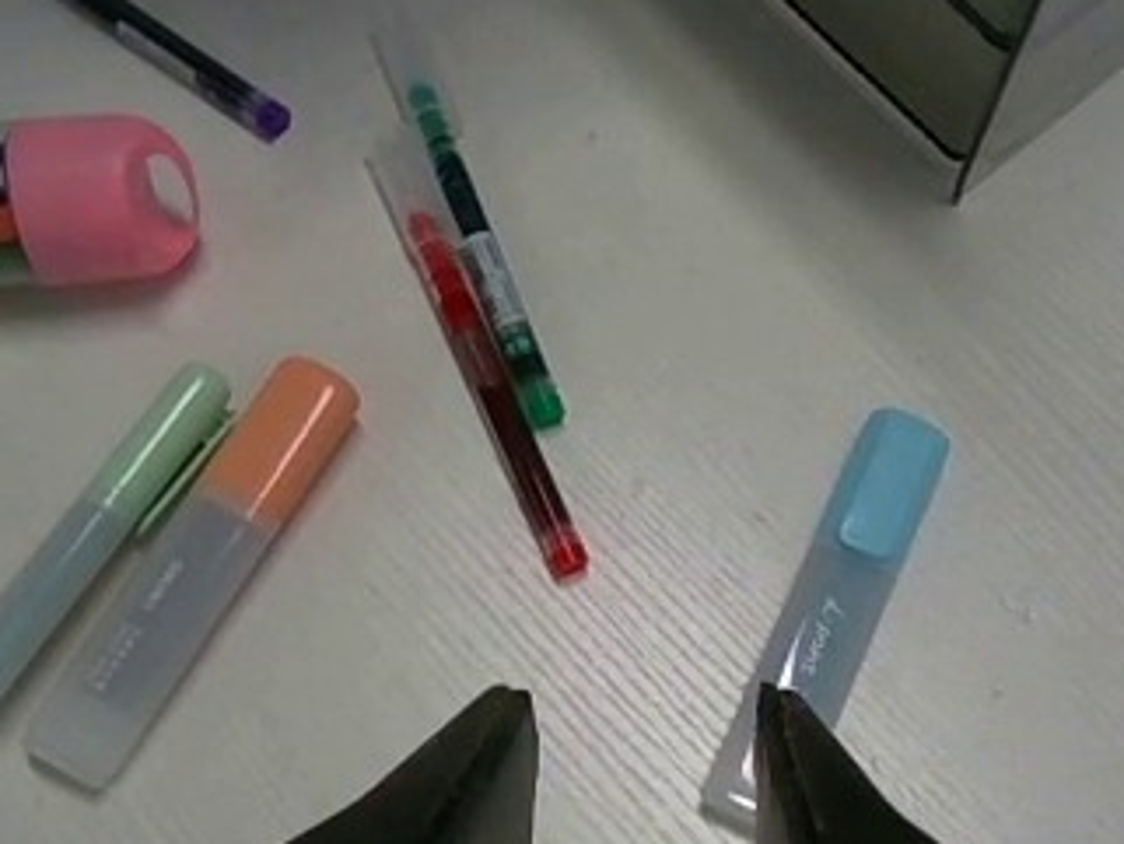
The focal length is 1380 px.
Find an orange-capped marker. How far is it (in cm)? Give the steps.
Location: (267, 464)
Endpoints: (57, 771), (331, 369)
Size in the image = √((331 - 57)² + (771 - 369)²) = 486 px
Real size ≈ 11.8 cm
Depth = focal length × real size / size in the image = 1380 × 11.8 / 486 = 33.5 cm
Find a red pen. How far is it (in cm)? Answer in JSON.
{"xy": [400, 173], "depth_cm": 38.8}
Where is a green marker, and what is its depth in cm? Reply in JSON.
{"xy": [145, 478], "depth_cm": 34.0}
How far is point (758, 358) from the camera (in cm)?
38.4
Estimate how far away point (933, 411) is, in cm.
38.3
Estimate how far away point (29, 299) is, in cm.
37.1
